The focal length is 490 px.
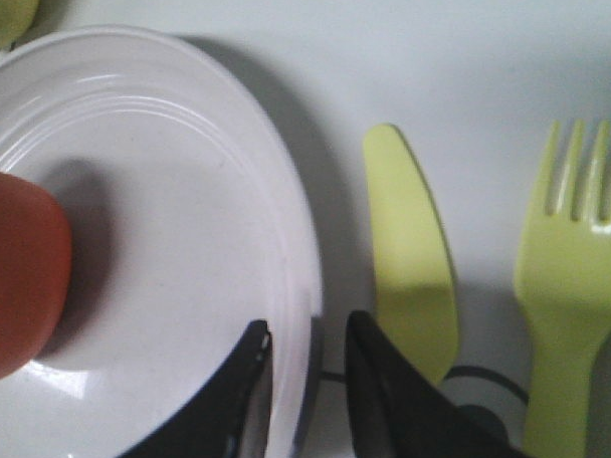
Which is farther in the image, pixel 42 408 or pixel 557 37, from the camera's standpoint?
pixel 42 408

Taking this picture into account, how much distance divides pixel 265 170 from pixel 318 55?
4.3 cm

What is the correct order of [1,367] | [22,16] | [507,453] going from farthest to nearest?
[22,16] > [1,367] > [507,453]

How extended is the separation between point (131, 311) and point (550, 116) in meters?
0.150

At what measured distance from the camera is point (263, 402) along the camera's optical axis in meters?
0.096

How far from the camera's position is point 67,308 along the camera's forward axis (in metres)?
0.190

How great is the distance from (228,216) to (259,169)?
0.065ft

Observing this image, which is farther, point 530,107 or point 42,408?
point 42,408

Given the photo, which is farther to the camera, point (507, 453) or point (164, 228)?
point (164, 228)

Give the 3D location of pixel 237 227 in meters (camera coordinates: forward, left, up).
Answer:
(0.170, 0.023, 0.001)

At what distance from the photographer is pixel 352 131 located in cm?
15.9

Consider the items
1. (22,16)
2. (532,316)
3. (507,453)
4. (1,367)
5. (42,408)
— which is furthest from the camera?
(22,16)

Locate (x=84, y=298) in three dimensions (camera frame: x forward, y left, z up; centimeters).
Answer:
(18.8, 8.3, -2.6)

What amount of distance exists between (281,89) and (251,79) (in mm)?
13

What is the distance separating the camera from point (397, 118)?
15.4 cm

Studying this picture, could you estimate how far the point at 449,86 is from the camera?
0.493ft

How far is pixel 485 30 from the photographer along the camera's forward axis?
0.489 ft

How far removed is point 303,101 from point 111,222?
87 mm

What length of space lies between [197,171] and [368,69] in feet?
0.229

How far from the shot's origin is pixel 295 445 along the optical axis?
5.05 inches

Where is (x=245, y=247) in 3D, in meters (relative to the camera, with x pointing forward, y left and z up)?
(0.167, 0.020, -0.006)

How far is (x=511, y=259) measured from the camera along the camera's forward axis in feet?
0.442

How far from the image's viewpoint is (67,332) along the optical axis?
0.188 metres
